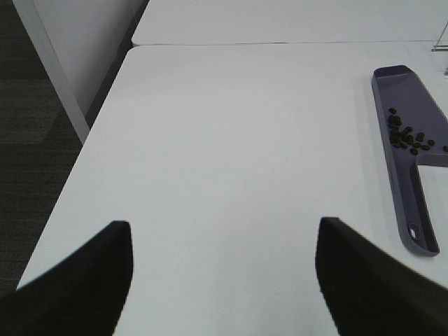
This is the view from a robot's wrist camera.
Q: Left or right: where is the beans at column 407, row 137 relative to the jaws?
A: Easy: right.
